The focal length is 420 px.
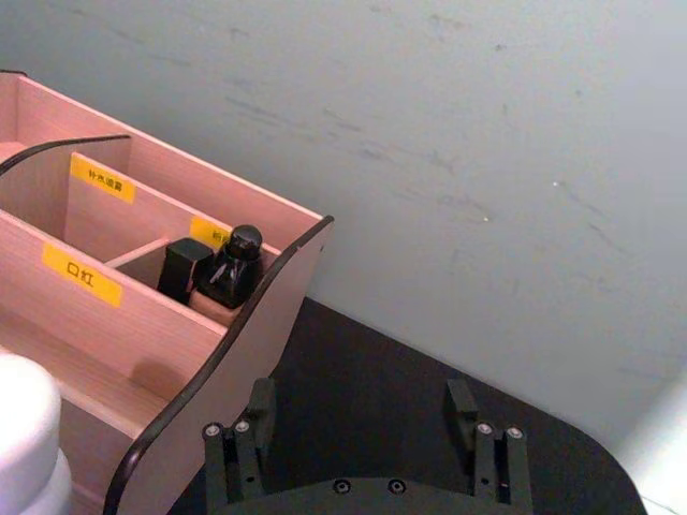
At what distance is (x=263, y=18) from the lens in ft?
1.239

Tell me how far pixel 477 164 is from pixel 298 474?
11.21 inches

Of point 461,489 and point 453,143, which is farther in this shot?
point 453,143

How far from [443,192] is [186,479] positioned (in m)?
0.300

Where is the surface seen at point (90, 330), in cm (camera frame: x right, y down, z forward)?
(-13.6, 4.0, 22.9)

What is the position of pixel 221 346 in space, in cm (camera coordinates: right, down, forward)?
(-5.5, 4.1, 19.4)

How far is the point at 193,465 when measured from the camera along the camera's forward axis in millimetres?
235

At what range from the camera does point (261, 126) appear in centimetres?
41.3

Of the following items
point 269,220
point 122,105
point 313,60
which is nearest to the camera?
point 269,220

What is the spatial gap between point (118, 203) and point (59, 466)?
0.625ft

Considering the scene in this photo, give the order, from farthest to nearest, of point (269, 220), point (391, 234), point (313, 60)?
point (391, 234), point (313, 60), point (269, 220)

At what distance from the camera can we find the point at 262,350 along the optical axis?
27.0cm

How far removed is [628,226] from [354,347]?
0.861ft

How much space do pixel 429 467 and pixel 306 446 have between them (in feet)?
0.319

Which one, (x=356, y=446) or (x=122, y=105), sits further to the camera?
(x=122, y=105)

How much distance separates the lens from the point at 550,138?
0.348 metres

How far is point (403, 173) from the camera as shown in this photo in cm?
39.2

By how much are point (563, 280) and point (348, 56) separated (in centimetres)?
28.0

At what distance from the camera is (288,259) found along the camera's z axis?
8.89 inches

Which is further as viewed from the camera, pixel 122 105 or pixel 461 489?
pixel 122 105

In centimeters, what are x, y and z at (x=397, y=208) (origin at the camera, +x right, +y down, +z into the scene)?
(5.4, -4.7, 40.5)

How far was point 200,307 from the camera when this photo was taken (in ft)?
0.728

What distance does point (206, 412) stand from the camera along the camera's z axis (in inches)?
8.17
